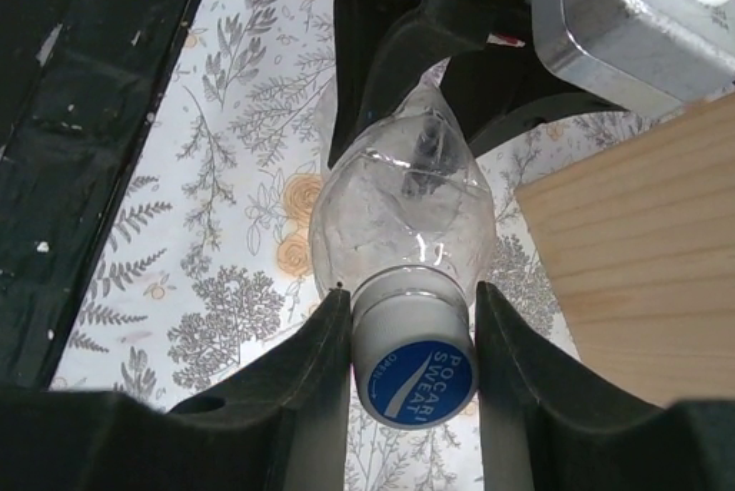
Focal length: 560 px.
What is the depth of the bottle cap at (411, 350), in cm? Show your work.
Real size ≈ 3.7 cm
Edge pixels: (398, 269), (425, 427)
Apparent size = √((425 - 398)² + (427 - 269)²) = 160 px
Distance = focal length × real size / apparent size = 560 × 3.7 / 160 = 12.9 cm
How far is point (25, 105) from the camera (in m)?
0.342
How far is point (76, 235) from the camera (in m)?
0.344
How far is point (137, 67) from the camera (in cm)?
37.5
